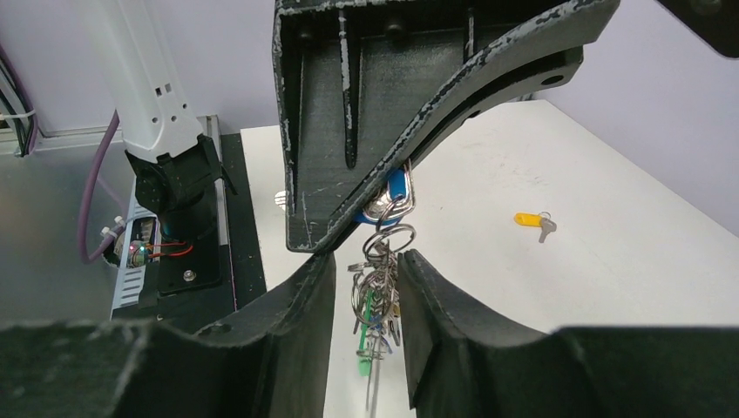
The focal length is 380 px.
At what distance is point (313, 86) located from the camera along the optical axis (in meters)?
0.131

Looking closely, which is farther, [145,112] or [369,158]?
[145,112]

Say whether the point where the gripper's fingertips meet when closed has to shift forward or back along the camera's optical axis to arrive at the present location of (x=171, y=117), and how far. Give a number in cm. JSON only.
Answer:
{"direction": "forward", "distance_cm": 23.9}

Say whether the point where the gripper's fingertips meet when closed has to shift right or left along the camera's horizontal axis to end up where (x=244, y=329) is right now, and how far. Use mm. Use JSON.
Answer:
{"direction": "left", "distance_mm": 23}

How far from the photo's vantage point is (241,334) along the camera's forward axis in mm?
68

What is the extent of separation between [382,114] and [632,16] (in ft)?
2.551

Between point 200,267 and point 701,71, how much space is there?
0.791 meters

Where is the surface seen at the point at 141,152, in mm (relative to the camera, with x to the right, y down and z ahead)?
(-240, -63, 392)

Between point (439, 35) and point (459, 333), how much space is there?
0.312 ft

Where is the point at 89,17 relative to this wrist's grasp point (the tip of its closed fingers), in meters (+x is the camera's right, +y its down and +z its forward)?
(-0.237, -0.183, 0.167)

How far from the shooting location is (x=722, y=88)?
56.4cm

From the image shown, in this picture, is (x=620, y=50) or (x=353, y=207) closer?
(x=353, y=207)

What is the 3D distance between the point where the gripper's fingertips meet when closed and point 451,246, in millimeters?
392

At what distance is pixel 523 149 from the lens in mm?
721

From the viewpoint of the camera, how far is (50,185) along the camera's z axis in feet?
1.847

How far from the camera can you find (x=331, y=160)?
0.431 feet

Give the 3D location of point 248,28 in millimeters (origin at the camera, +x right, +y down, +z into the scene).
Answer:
(-212, -322, 653)

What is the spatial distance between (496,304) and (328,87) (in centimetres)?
39.8

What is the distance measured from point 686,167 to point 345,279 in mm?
610

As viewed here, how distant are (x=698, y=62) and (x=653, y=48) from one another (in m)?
0.080

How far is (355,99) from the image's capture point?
0.417 ft

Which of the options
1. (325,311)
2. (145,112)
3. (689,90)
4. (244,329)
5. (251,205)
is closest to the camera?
(244,329)

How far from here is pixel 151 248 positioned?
0.480 metres

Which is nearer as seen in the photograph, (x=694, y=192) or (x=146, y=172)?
(x=146, y=172)

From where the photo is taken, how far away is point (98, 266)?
46.0 centimetres

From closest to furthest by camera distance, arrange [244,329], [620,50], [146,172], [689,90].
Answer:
[244,329] → [146,172] → [689,90] → [620,50]

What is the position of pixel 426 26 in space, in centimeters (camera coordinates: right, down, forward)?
(1.8, -5.9, 11.9)
